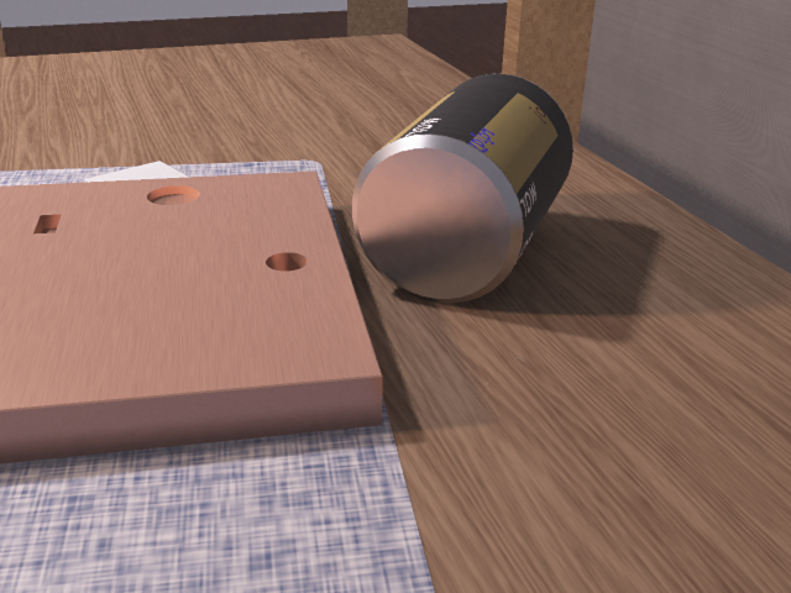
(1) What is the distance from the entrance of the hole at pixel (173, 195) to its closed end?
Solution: about 0.2 inches
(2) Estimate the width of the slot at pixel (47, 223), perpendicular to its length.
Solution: about 0.4 inches
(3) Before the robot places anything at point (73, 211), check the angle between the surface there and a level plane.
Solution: about 0°
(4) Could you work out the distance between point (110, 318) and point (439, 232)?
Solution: about 5.2 inches
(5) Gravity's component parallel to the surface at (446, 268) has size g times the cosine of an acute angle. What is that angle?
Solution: about 0°
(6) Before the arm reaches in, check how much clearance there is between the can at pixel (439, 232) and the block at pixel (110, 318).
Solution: about 0.3 inches
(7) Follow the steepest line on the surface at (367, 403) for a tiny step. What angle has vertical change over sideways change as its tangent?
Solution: about 90°
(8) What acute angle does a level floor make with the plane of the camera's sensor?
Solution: about 61°
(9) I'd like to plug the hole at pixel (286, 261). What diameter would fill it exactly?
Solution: about 0.7 inches
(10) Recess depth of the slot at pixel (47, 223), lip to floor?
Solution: about 0.3 inches
